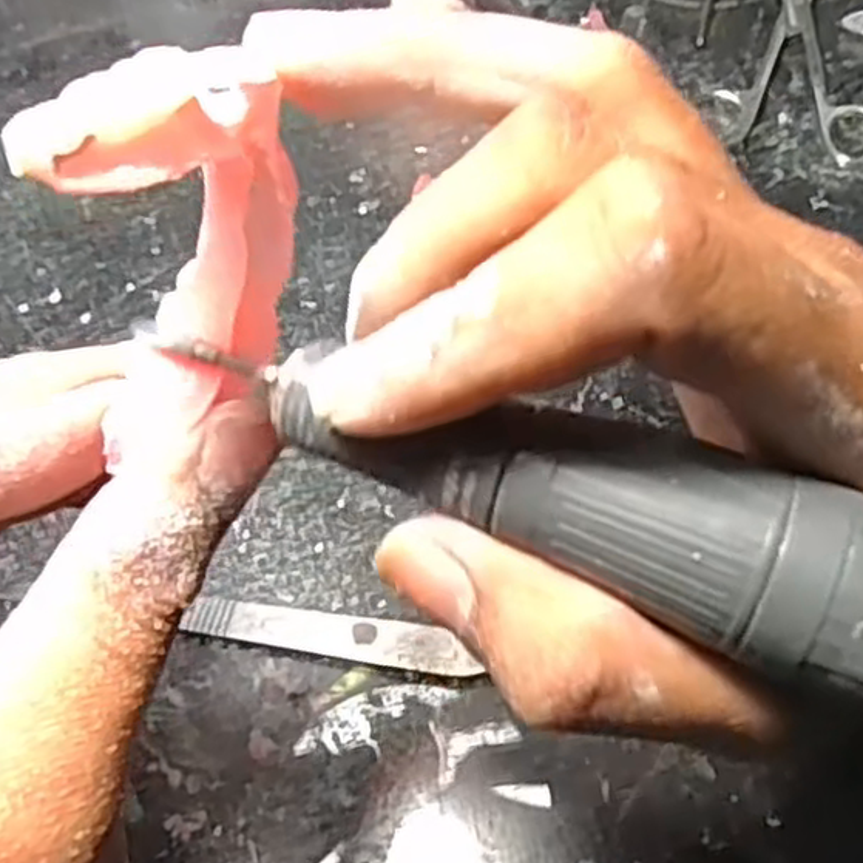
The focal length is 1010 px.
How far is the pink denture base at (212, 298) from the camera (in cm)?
14.0
